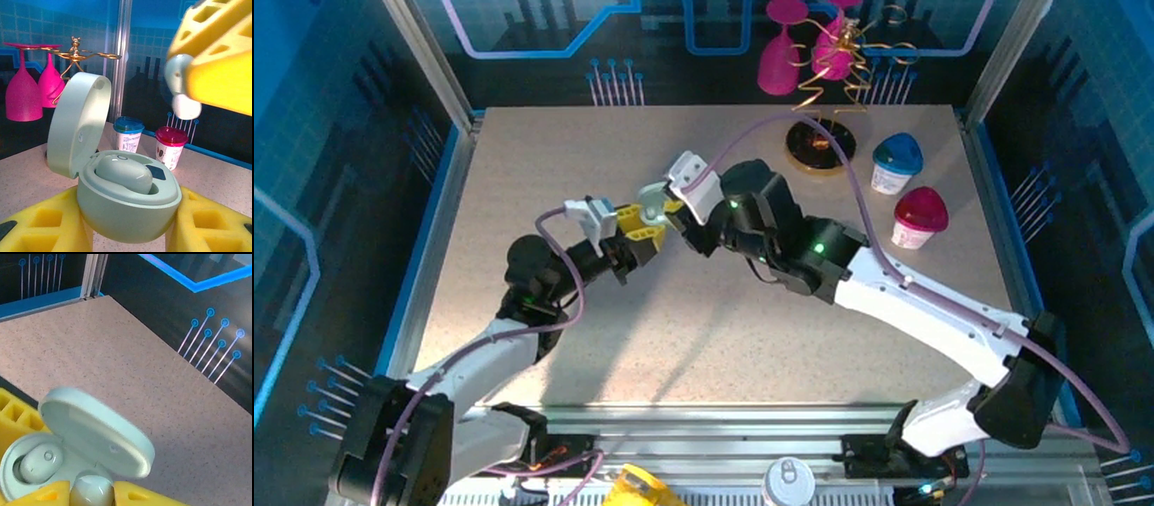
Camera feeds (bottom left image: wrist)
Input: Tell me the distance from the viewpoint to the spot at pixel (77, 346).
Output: The spot at pixel (77, 346) sits about 622 mm away.
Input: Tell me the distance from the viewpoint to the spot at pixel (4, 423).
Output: The spot at pixel (4, 423) sits about 143 mm away.
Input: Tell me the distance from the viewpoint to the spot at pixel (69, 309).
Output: The spot at pixel (69, 309) sits about 710 mm away.
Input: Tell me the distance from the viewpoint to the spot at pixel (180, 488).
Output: The spot at pixel (180, 488) sits about 459 mm away.
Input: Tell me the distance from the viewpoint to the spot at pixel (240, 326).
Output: The spot at pixel (240, 326) sits about 582 mm away.
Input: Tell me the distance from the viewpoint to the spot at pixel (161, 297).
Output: The spot at pixel (161, 297) sits about 690 mm away.
